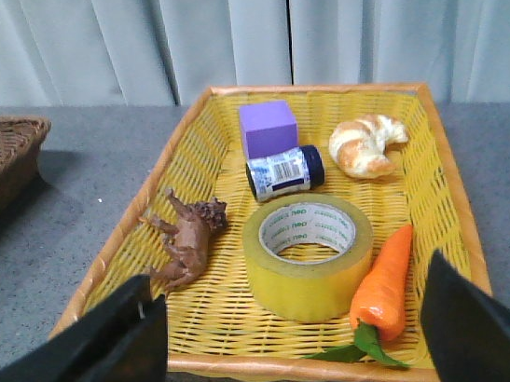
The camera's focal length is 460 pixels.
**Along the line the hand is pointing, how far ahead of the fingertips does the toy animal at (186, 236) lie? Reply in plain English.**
Around 27.4 centimeters forward.

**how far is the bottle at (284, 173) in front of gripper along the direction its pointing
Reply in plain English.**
Around 35.4 centimeters forward.

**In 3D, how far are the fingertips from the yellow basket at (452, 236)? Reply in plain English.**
28.9 centimeters, roughly.

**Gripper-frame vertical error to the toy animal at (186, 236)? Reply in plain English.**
The gripper should go 12.5 centimeters down.

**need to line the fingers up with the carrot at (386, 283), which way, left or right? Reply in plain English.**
Confirmed: right.

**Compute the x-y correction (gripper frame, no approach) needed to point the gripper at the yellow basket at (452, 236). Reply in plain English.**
Go 13.3 centimeters right and 10.3 centimeters down.

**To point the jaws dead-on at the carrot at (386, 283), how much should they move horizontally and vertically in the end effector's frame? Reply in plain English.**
Go 7.5 centimeters right and 12.6 centimeters down.

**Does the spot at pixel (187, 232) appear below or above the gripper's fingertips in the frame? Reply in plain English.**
The spot at pixel (187, 232) appears above the gripper's fingertips in the frame.

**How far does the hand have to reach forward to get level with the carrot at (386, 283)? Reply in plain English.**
Looks like 20.1 centimeters.

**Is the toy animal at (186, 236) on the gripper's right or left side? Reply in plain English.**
Left, as far as I can tell.

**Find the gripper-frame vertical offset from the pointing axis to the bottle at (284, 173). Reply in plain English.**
Go 9.3 centimeters down.

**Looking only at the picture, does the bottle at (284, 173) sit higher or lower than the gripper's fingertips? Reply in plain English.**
The bottle at (284, 173) is higher in the picture.

